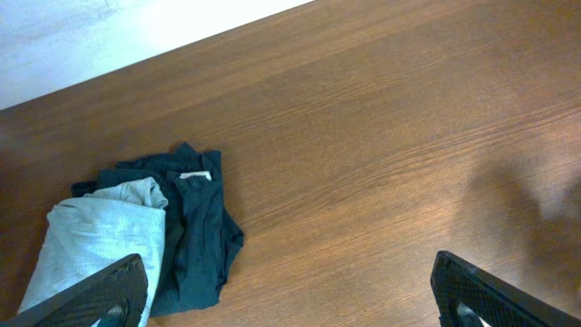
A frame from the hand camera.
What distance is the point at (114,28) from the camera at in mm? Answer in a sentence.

The point at (114,28) appears at a camera distance of 539 mm.

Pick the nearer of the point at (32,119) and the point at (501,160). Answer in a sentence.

Of the point at (32,119) and the point at (501,160), the one in front from the camera's view is the point at (501,160).

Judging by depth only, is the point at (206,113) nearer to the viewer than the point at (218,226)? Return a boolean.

False

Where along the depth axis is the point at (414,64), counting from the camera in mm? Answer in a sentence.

The estimated depth of the point at (414,64) from the camera is 552 mm.

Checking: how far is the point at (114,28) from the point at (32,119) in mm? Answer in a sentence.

Taking depth into account, the point at (114,28) and the point at (32,119) are 266 mm apart.

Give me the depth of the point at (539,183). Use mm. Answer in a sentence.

The point at (539,183) sits 462 mm from the camera.

